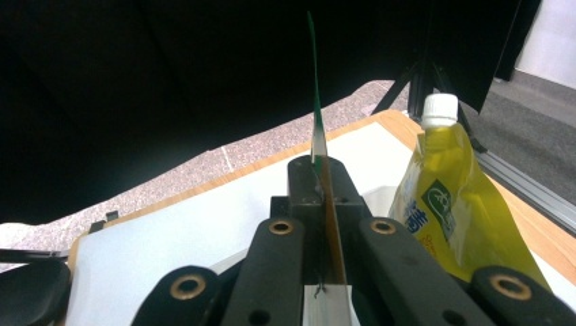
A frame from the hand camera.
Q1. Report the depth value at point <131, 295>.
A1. 35.6 centimetres.

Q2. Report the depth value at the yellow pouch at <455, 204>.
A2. 15.6 centimetres.

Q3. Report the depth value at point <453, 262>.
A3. 15.9 centimetres.

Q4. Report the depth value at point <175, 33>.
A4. 100.3 centimetres.

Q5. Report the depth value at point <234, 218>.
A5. 41.5 centimetres.

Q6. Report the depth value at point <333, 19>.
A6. 117.8 centimetres.

